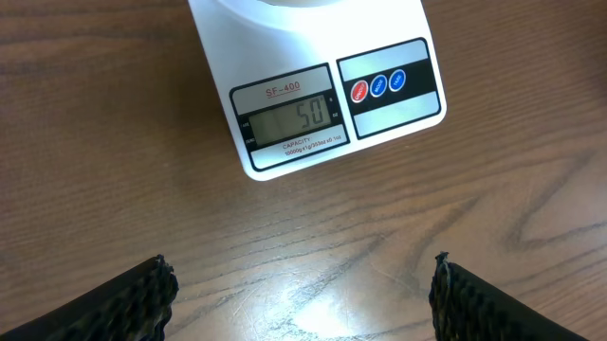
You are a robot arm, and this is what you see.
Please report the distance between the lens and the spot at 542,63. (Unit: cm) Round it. About 26 cm
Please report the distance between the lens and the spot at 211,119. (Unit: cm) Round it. About 21 cm
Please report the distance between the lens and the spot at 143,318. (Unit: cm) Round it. About 8 cm
